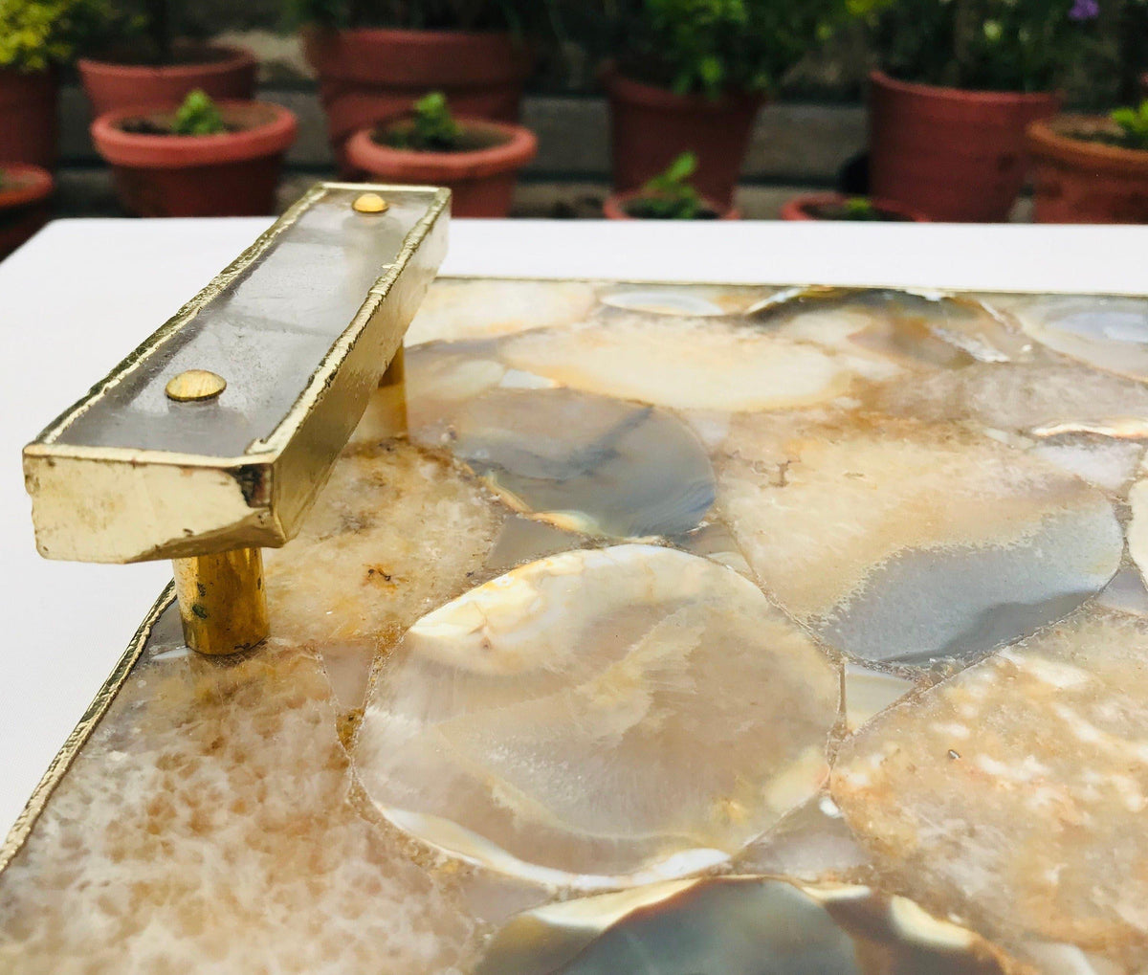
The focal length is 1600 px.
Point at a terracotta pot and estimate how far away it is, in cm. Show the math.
Pixel: (413, 74)
Edges: (320, 78), (528, 72)
Size in pixels = sqrt((528 - 320)**2 + (78 - 72)**2) = 208 px
Physical size ~ 23.5 cm
Distance from the camera = focal length * physical size / size in pixels = 1600 * 23.5 / 208 = 180.8 cm
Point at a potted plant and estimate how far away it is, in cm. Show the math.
Pixel: (195, 155)
Edges: (103, 158), (282, 155)
Size in pixels = sqrt((282 - 103)**2 + (158 - 155)**2) = 179 px
Physical size ~ 19.2 cm
Distance from the camera = focal length * physical size / size in pixels = 1600 * 19.2 / 179 = 171.6 cm
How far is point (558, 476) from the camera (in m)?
0.90
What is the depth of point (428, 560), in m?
0.84
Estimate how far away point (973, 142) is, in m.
1.82
